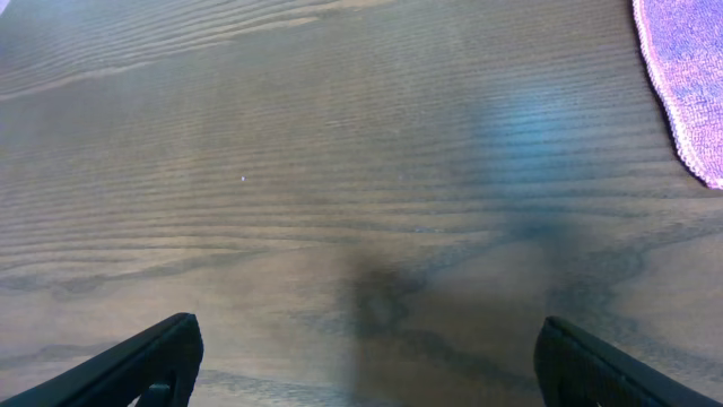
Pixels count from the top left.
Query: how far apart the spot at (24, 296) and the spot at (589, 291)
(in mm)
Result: Looks like 335 mm.
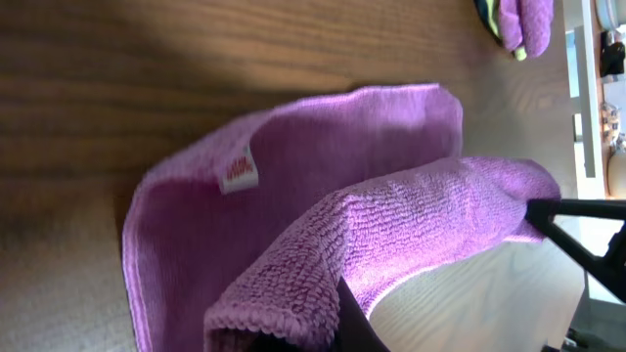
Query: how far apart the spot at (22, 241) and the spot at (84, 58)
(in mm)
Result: Looks like 68 mm.
